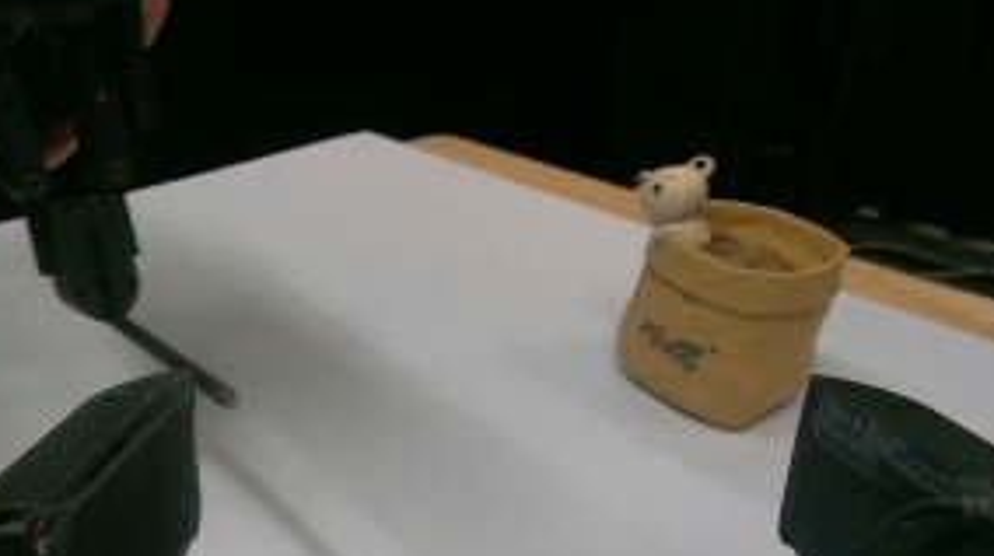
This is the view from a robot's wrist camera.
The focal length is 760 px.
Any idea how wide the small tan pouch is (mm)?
Roughly 76 millimetres
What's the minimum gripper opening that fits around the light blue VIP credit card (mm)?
Light blue VIP credit card not found
